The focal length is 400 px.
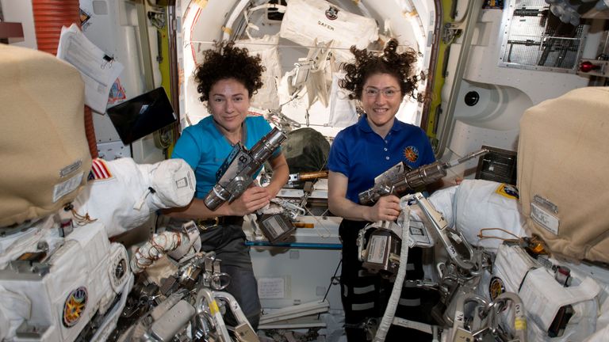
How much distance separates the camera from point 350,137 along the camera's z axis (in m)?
2.31

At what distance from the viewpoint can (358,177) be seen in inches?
91.0

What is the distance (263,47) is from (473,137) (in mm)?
2798

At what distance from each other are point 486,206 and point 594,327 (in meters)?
0.57

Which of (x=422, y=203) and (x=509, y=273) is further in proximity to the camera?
(x=422, y=203)

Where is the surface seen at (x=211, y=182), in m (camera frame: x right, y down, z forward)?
(-0.55, 0.07, 2.34)

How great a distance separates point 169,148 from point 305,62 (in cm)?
194

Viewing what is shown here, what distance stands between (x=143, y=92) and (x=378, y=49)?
3.05m

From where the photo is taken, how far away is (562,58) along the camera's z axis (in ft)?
7.50

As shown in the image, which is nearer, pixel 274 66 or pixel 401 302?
pixel 401 302

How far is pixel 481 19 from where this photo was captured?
2611mm

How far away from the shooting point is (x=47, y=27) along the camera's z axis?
6.12 feet

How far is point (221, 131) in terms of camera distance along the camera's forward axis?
236cm

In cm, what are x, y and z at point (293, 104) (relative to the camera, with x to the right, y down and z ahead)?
(-13, -84, 498)

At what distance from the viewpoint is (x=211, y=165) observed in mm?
2287

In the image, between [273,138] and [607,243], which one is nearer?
[607,243]

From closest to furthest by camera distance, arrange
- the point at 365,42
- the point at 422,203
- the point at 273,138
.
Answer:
the point at 422,203, the point at 273,138, the point at 365,42

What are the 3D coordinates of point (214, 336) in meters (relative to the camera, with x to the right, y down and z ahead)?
(-0.31, 0.57, 1.36)

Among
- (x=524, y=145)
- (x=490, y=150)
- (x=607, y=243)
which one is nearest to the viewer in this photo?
(x=607, y=243)

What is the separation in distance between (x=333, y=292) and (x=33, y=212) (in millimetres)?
2206

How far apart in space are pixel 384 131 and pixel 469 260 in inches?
40.3

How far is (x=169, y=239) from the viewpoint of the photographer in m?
1.60

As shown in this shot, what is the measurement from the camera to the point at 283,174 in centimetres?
260
